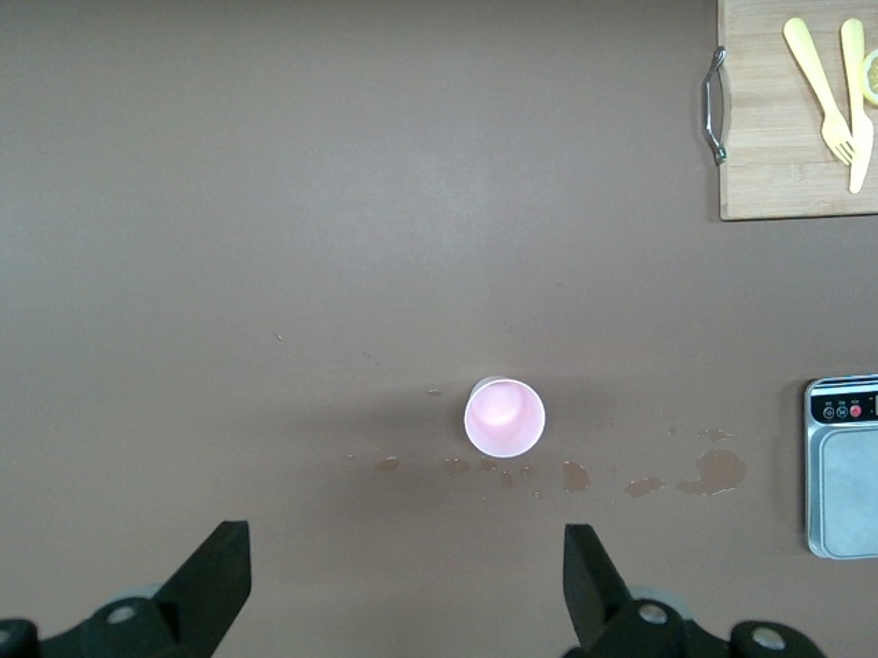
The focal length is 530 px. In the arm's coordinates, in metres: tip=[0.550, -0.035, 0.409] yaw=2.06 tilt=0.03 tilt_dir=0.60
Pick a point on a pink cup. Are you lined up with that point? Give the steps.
Pink cup: at (504, 414)
Where the gripper would land: (433, 347)
Error right in the image ≈ 0.075 m
Error up in the image ≈ -0.074 m
Image right, in the arm's axes = (cos(yaw), sin(yaw)) = (cos(2.06), sin(2.06)) = (-0.470, 0.883)
Image up, in the arm's axes = (-sin(yaw), cos(yaw)) = (-0.883, -0.470)
Move = error right × image right + error up × image up = 0.075 × (-0.470, 0.883) + (-0.074) × (-0.883, -0.470) = (0.030, 0.101) m
New position = tip + move = (0.550, -0.035) + (0.030, 0.101) = (0.580, 0.066) m
Distance to move = √(0.030² + 0.101²) = 0.105 m
Lined up (within 0.02 m)? 0.105 ≥ 0.02, so no
